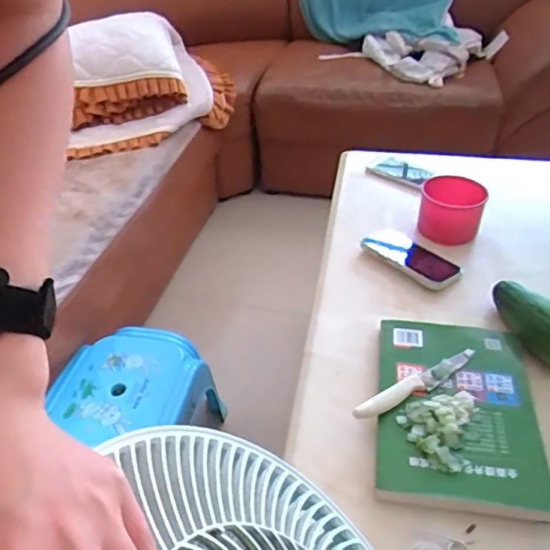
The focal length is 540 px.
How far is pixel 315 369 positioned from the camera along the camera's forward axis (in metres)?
0.660

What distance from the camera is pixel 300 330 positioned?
1.397 metres

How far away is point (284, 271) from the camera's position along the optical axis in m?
1.491

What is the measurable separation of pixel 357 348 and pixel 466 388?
151 mm

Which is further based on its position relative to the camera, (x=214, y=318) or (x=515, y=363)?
(x=214, y=318)

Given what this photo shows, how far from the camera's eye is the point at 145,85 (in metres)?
1.324

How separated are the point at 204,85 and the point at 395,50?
20.67 inches

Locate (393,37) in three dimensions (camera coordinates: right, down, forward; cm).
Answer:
(32.4, -65.4, 149.5)

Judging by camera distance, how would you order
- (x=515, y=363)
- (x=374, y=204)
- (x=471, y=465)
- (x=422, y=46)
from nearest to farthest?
(x=471, y=465)
(x=515, y=363)
(x=374, y=204)
(x=422, y=46)

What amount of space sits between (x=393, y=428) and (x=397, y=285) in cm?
24.9

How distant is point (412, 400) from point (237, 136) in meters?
1.243

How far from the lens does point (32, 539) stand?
19.8 centimetres

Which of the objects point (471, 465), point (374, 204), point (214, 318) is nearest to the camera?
point (471, 465)

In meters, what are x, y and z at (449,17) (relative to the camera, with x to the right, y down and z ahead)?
(0.489, -0.719, 1.520)

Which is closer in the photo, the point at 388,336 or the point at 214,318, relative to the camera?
the point at 388,336

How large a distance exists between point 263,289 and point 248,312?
8.0 cm

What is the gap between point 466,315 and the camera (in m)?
0.695

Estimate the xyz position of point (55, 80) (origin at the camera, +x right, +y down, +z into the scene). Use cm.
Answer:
(-12.0, -10.6, 29.8)

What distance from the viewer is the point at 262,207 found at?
1.645 metres

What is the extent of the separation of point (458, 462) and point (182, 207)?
45.30 inches

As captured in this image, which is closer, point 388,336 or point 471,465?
point 471,465

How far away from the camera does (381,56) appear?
4.901 ft

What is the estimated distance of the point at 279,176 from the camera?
161.9cm
